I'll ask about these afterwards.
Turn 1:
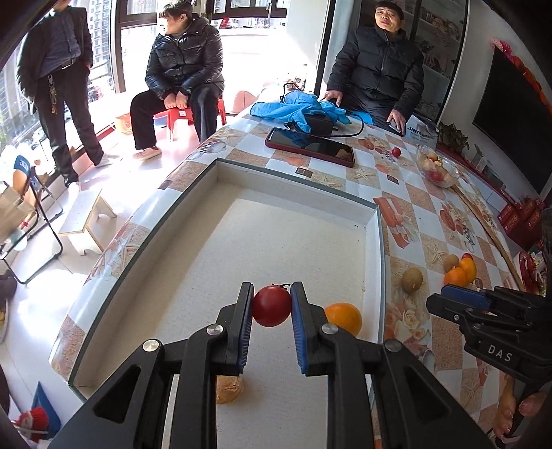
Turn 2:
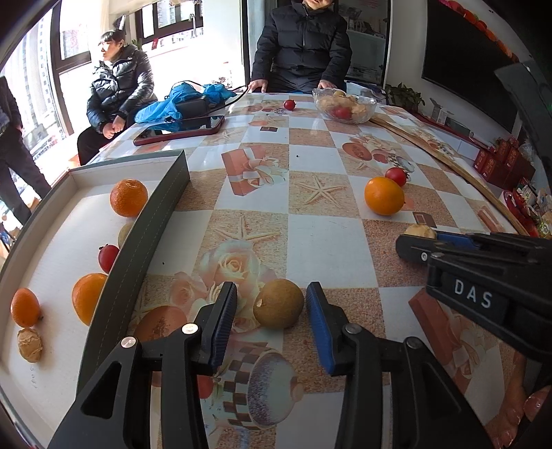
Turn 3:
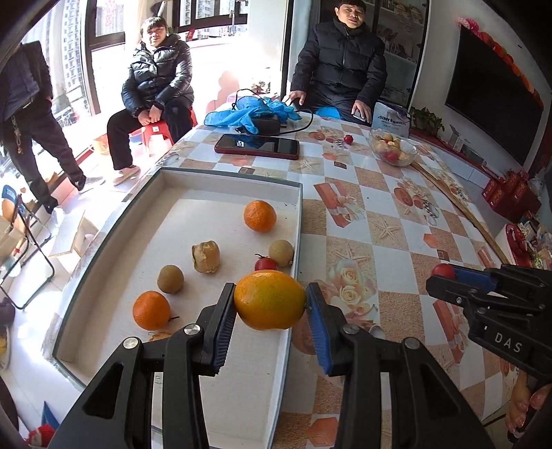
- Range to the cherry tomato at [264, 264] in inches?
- approx. 7.8 inches
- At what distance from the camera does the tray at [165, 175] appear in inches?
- approx. 10.9 inches
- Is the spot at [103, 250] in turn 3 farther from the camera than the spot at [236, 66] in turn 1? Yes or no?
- no
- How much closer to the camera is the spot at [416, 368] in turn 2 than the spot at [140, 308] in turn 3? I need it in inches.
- 3.7 inches
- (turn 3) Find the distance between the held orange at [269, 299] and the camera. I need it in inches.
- approx. 3.8 inches
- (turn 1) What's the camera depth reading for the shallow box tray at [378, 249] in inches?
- approx. 7.5 inches
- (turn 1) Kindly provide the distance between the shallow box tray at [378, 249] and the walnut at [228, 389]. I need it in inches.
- approx. 7.0 inches
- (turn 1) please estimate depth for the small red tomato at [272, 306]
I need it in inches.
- approx. 4.2 inches
